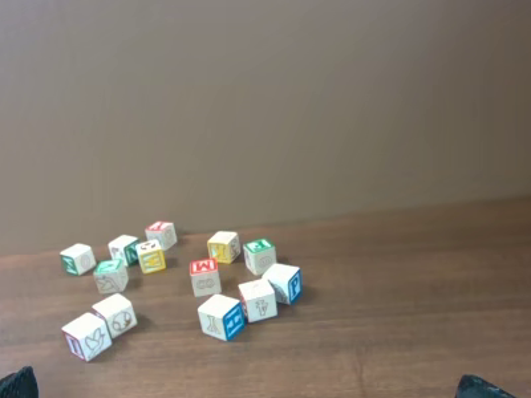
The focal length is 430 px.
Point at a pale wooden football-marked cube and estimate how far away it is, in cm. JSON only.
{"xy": [85, 331], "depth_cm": 40.6}
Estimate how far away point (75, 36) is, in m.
0.533
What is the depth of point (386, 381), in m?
0.337
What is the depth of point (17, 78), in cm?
55.7
